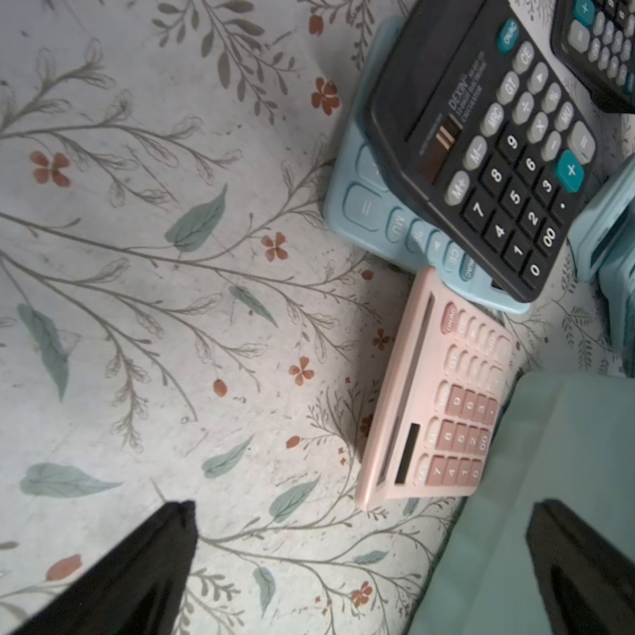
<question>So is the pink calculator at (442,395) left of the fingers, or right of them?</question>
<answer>right</answer>
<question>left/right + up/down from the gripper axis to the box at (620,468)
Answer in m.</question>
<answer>right: 0.154 meters and down: 0.080 meters</answer>
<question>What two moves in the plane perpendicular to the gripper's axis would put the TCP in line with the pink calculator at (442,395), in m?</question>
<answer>right: 0.052 meters and down: 0.049 meters</answer>
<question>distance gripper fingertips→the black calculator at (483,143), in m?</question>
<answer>about 0.172 meters</answer>
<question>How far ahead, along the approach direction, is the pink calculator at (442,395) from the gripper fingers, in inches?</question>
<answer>about 4.4 inches</answer>
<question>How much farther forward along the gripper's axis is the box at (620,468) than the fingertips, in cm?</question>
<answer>about 8.6 centimeters</answer>
